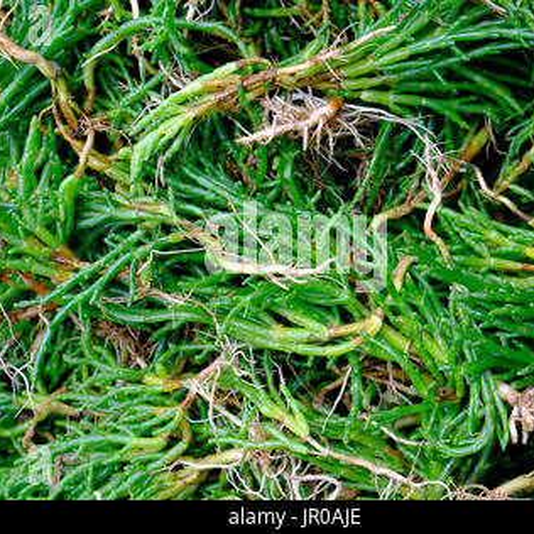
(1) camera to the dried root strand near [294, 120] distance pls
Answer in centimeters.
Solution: about 43.4 cm
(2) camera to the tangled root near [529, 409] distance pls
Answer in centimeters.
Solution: about 40.9 cm
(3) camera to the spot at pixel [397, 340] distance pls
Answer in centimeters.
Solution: about 43.4 cm
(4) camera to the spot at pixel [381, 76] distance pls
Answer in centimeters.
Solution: about 43.6 cm
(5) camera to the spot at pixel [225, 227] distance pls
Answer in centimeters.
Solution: about 44.7 cm
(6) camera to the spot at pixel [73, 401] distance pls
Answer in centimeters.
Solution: about 48.2 cm
